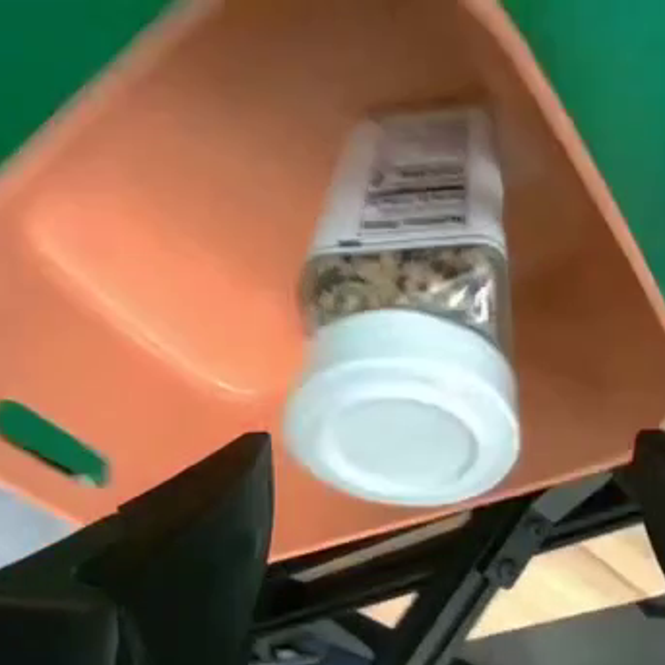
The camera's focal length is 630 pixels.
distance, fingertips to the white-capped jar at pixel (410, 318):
2.6 centimeters
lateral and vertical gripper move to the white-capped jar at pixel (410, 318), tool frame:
1.0 centimeters left; 2.2 centimeters up
